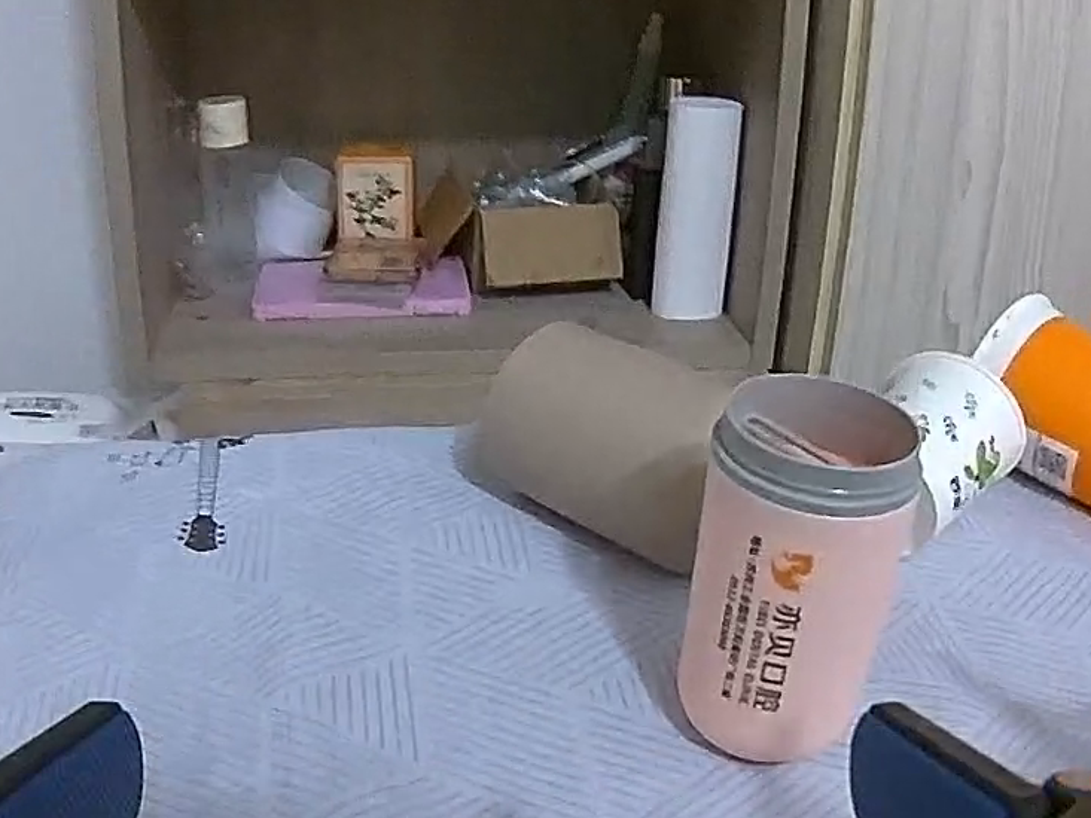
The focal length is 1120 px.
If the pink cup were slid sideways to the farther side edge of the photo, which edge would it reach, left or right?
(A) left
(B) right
(A) left

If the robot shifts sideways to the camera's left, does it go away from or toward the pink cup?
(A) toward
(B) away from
(B) away from

